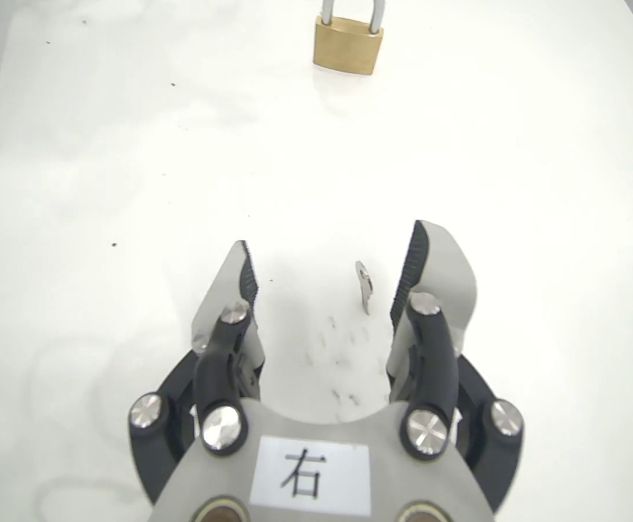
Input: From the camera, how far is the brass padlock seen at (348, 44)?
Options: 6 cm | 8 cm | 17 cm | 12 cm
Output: 17 cm
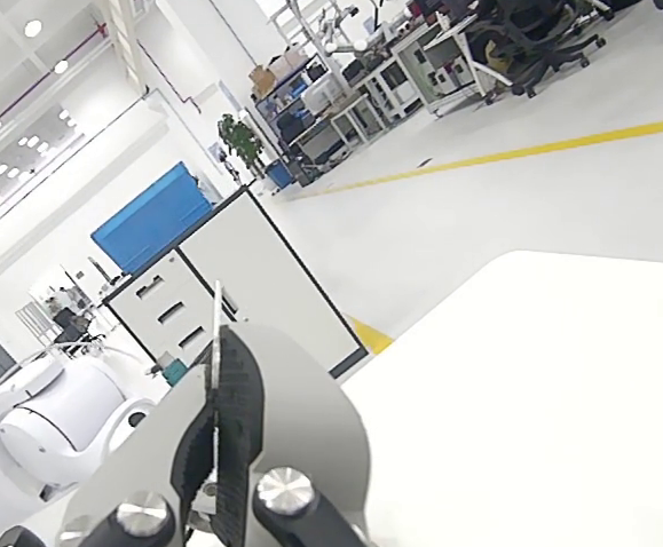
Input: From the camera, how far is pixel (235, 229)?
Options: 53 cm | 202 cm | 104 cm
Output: 202 cm
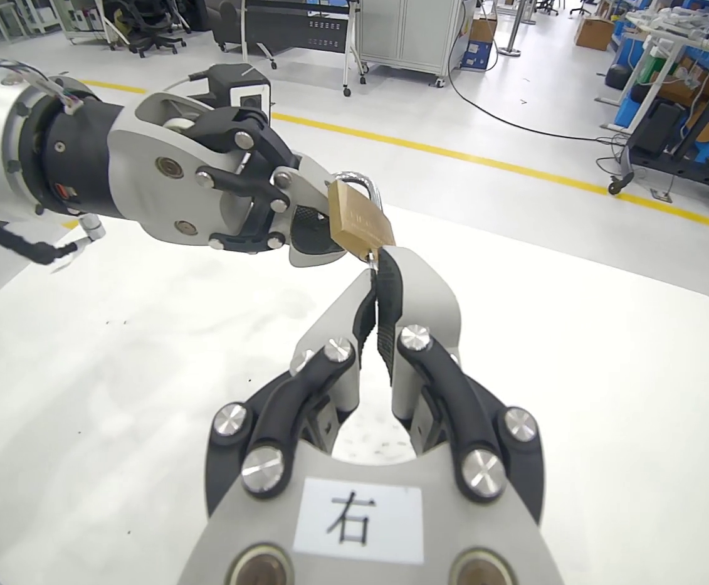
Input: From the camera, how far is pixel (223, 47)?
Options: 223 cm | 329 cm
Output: 329 cm
